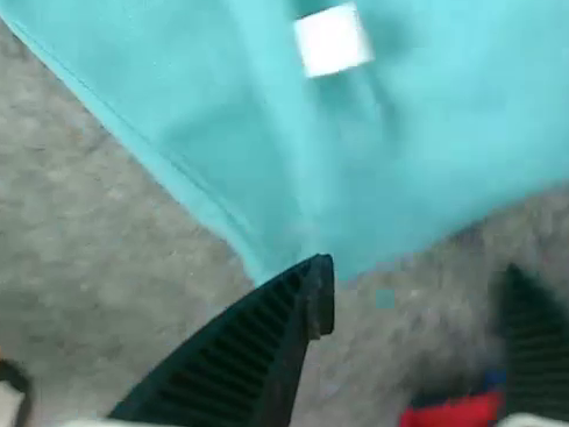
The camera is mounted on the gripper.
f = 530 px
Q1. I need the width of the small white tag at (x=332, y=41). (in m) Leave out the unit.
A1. 0.021

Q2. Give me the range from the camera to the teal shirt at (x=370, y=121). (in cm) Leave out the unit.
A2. 18.2

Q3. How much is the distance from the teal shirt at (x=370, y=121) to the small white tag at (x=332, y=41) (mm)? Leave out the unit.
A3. 31

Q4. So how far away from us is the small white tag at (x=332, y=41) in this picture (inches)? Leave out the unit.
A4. 6.6

